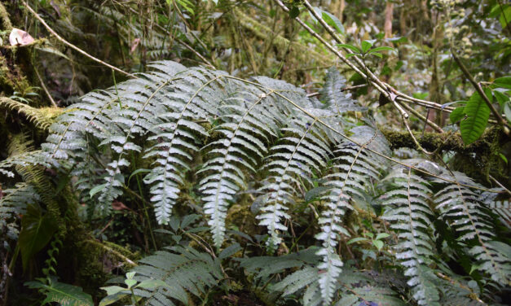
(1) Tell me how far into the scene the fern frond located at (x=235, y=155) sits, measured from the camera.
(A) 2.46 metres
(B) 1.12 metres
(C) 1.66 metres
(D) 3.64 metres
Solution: B
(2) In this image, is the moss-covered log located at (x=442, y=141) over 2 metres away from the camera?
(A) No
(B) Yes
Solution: A
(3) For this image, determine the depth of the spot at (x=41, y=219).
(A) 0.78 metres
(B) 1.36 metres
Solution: B
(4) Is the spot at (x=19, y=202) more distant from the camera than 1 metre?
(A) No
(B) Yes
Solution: B
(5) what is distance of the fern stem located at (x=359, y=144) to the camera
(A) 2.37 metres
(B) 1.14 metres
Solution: B
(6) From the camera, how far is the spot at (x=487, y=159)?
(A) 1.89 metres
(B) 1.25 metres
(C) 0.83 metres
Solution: B
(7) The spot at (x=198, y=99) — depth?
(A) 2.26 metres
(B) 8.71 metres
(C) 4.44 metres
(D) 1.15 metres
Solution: D
